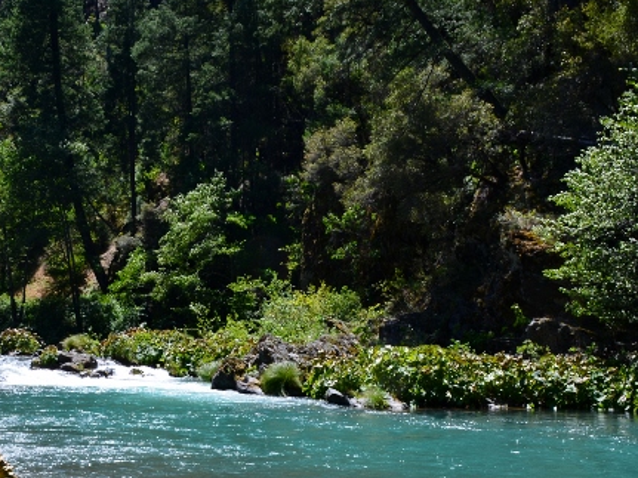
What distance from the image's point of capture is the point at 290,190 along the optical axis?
37.8 meters

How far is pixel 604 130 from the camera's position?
2042 centimetres

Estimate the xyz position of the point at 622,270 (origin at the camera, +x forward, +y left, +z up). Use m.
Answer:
(17.06, -5.75, -0.60)

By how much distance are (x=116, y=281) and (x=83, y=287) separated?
5164 mm

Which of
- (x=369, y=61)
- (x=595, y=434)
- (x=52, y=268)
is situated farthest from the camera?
(x=52, y=268)

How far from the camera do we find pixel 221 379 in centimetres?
1978

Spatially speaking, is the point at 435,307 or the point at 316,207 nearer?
the point at 435,307

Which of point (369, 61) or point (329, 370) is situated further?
point (369, 61)

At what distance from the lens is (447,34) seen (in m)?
27.4

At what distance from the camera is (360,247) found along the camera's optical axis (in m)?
28.9

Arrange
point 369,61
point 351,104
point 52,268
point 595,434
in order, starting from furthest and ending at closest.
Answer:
point 52,268
point 351,104
point 369,61
point 595,434

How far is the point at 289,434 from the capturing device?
12572 mm

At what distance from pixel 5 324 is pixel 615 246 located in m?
28.6

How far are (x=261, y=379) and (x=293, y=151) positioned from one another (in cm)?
2546

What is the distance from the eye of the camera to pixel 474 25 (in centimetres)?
2622

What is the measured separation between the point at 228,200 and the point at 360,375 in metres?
19.4

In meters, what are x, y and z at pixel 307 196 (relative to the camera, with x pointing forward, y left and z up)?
(34.74, 0.51, 1.75)

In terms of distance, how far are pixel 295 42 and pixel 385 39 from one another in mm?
13453

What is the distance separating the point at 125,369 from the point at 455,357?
38.1ft

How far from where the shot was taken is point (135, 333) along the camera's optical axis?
28.8 meters

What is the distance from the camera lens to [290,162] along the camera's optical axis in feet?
141

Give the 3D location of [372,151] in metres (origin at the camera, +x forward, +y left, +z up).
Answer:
(24.69, -1.49, 2.51)

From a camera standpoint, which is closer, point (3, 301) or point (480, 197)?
point (480, 197)
